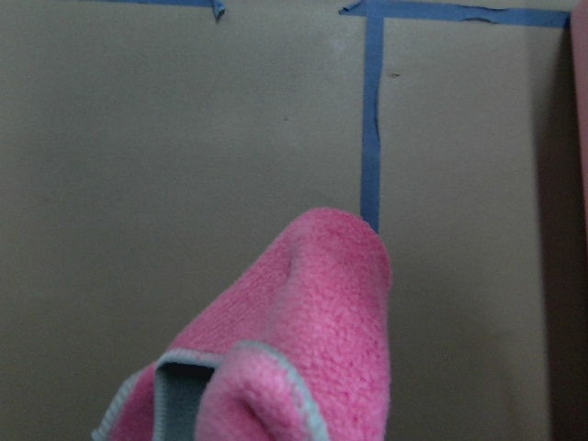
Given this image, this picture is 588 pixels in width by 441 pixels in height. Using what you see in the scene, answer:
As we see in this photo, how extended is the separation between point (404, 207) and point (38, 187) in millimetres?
188

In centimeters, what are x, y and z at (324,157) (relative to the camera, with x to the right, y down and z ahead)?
(1.5, -3.2, 22.1)

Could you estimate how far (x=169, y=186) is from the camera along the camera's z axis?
21.8 centimetres

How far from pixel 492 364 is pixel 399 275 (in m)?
0.065

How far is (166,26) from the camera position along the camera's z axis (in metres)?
0.226

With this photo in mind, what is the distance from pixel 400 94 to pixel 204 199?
117 millimetres

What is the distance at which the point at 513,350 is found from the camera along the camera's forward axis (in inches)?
8.45

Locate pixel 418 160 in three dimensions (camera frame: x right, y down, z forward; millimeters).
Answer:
(65, -31, 223)

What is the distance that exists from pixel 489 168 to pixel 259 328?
0.516 feet

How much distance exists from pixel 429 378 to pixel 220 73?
0.622ft

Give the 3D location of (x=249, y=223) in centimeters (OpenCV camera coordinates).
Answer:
(-2.3, 0.2, 21.7)

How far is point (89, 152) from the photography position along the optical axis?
8.60 inches

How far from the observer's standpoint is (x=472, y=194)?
0.222m

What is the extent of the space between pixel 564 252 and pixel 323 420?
6.94 inches

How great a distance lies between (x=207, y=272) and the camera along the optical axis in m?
0.215

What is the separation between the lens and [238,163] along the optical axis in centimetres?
22.0

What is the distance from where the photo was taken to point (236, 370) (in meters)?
0.111

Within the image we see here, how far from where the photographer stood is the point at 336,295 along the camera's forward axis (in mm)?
134
